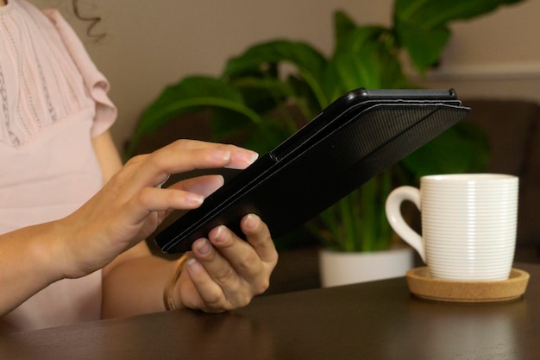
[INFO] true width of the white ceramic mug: 9 cm
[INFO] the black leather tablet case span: 24 cm
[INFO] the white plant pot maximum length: 14 cm
